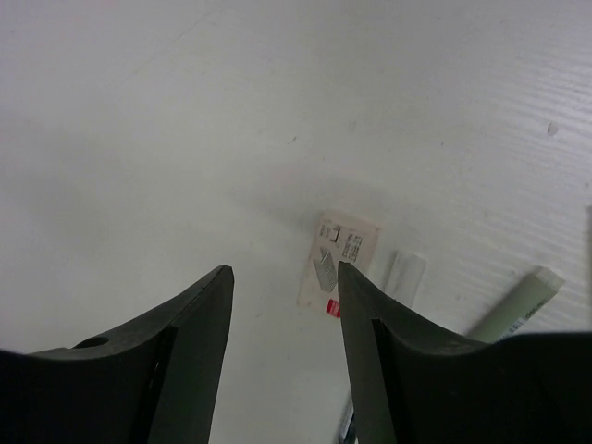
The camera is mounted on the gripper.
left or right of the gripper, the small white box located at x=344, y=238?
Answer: Right.
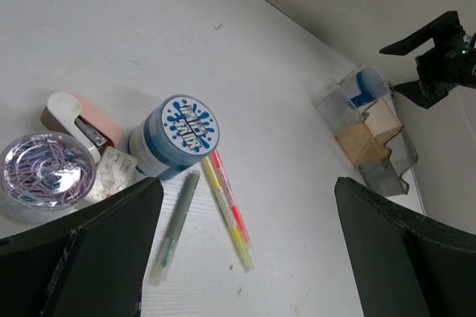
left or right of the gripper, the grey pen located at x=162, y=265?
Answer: Left.
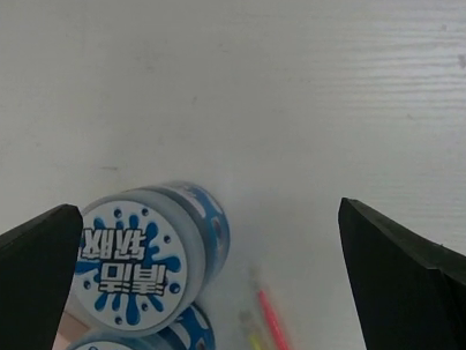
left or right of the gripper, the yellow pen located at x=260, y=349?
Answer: Right.
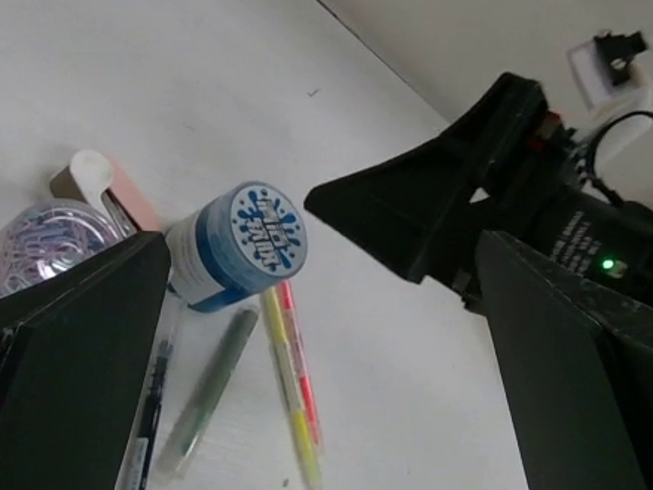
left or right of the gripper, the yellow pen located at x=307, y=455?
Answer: Left.
